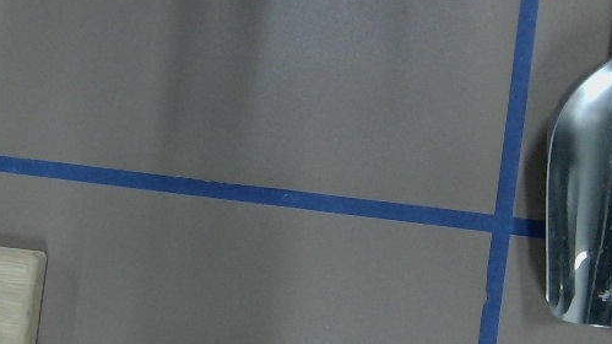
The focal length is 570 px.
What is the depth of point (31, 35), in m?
0.341
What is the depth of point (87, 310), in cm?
33.5
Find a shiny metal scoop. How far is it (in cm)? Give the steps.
Location: (591, 171)
Endpoints: (591, 75), (591, 323)
Apparent span = 323 - 75 = 248 px
True span ~ 12.8 cm
Distance from the camera = focal length * true span / apparent span = 570 * 12.8 / 248 = 29.4 cm
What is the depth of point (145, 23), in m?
0.335
